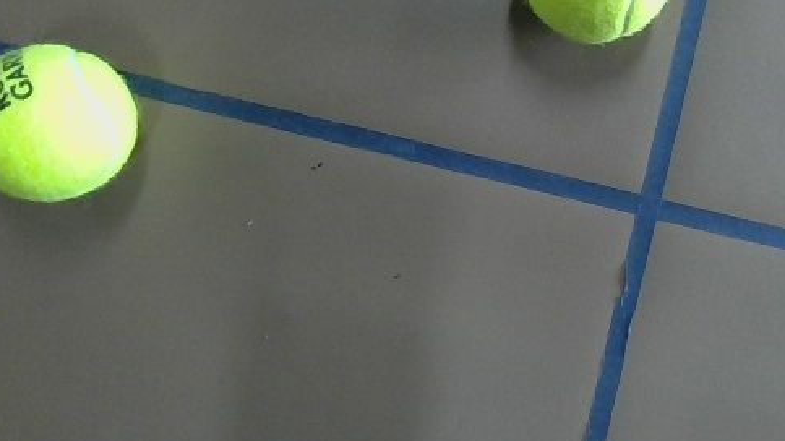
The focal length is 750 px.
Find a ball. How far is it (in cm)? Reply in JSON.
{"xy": [59, 111], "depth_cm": 30.4}
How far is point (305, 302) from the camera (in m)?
0.357
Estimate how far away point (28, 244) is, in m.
0.358
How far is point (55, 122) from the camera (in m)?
0.303
